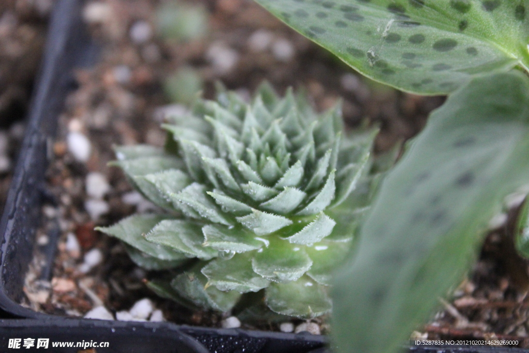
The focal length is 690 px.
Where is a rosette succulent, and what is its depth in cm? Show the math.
Position in the image: (247, 202)
Edge pixels: (124, 242), (370, 162)
Apparent size = sqrt((370 - 124)^2 + (242 - 162)^2) = 259 px
Physical size: about 4.3 cm
Depth = focal length * physical size / apparent size = 690 * 4.3 / 259 = 11.5 cm
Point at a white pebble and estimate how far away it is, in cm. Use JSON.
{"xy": [222, 58], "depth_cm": 17.0}
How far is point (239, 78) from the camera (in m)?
0.168
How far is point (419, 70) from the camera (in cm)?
11.1
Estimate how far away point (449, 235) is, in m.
0.080
